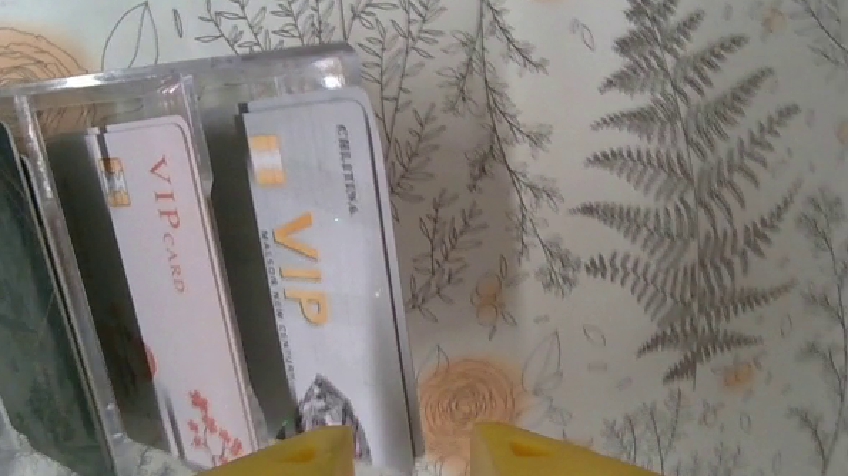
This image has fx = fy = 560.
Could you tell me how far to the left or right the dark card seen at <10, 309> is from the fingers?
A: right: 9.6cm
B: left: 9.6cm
B
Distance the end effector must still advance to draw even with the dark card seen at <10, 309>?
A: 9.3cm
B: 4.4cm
B
